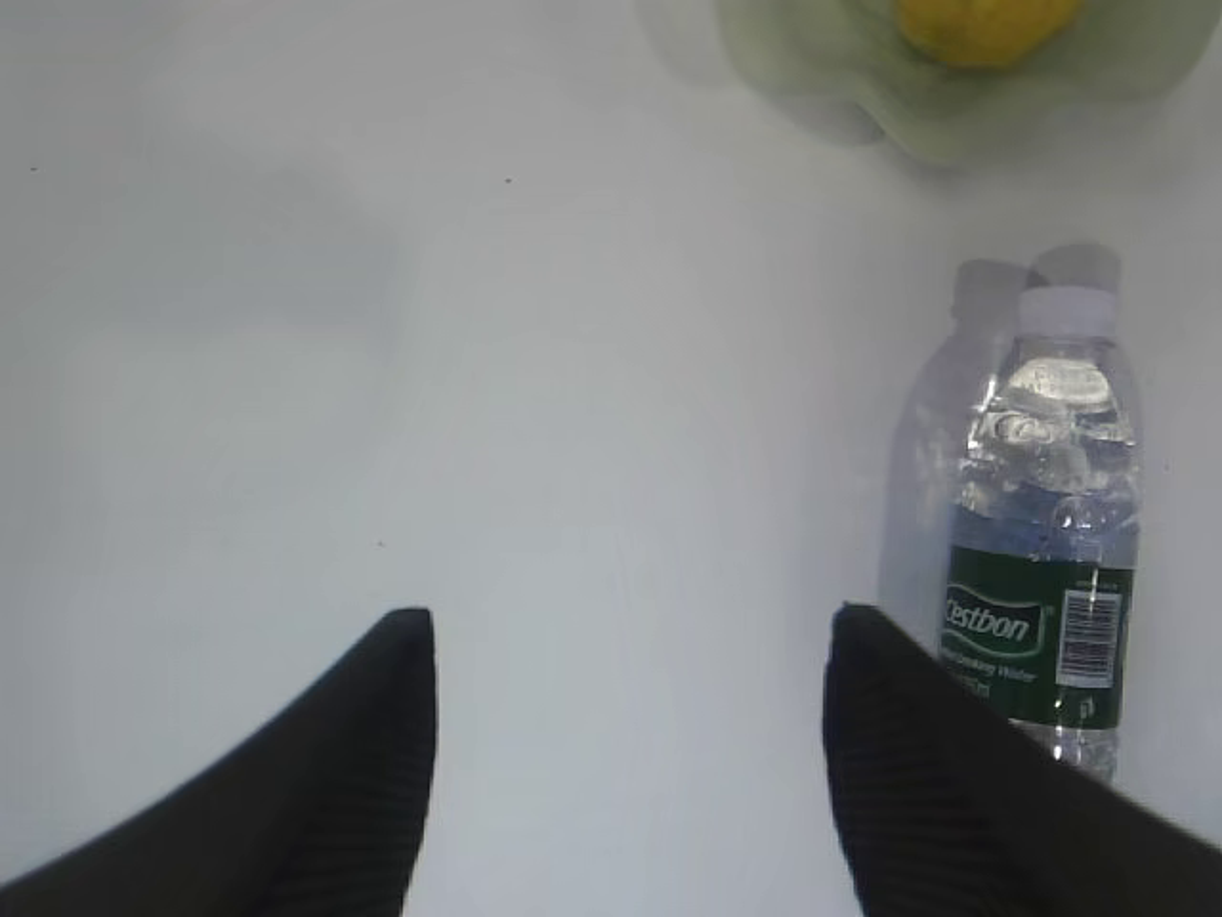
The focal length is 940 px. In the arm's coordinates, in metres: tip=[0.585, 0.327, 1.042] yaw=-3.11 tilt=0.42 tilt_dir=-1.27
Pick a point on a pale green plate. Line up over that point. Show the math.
Pale green plate: at (1127, 48)
Going straight down, the gripper lands at: (695, 530)
Error right in the picture ~ 0.164 m
Error up in the picture ~ 0.189 m
Picture right, in the arm's axes = (cos(yaw), sin(yaw)) = (cos(-3.11), sin(-3.11)) = (-1.000, -0.032)
Picture up, in the arm's axes = (-sin(yaw), cos(yaw)) = (0.032, -1.000)
Move = error right * picture right + error up * picture up = 0.164 * (-1.000, -0.032) + 0.189 * (0.032, -1.000) = (-0.158, -0.194) m
Goal = tip + move = (0.585, 0.327) + (-0.158, -0.194) = (0.427, 0.133) m
Length of the move = sqrt((-0.158)**2 + (-0.194)**2) = 0.250 m
Lined up before moving (within 0.02 m)? 0.250 >= 0.02, so no
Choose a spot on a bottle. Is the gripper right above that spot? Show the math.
Bottle: at (1045, 505)
Going straight down, the gripper lands at: (695, 530)
Error right in the picture ~ 0.118 m
Error up in the picture ~ 0.014 m
Picture right, in the arm's axes = (cos(yaw), sin(yaw)) = (cos(-3.11), sin(-3.11)) = (-1.000, -0.032)
Picture up, in the arm's axes = (-sin(yaw), cos(yaw)) = (0.032, -1.000)
Move = error right * picture right + error up * picture up = 0.118 * (-1.000, -0.032) + 0.014 * (0.032, -1.000) = (-0.118, -0.018) m
Goal = tip + move = (0.585, 0.327) + (-0.118, -0.018) = (0.467, 0.309) m
Length of the move = sqrt((-0.118)**2 + (-0.018)**2) = 0.119 m
Lined up (within 0.02 m)? 0.119 >= 0.02, so no
